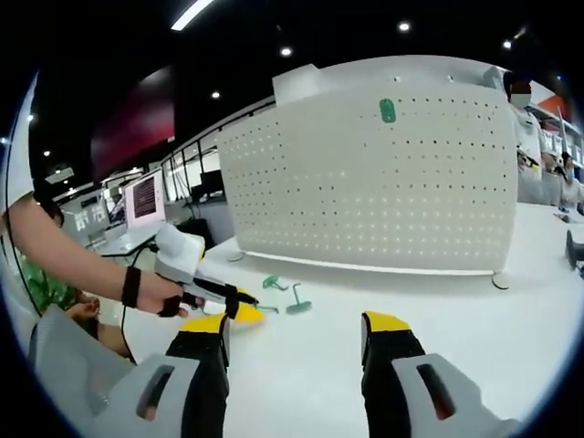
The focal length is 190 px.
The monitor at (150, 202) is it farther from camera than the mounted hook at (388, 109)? yes
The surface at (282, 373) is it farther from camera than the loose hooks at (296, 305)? no
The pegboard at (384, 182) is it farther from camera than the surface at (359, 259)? no
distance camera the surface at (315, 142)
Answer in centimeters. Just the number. 35.5
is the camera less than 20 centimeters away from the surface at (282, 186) no
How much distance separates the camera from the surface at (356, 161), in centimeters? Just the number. 33.0
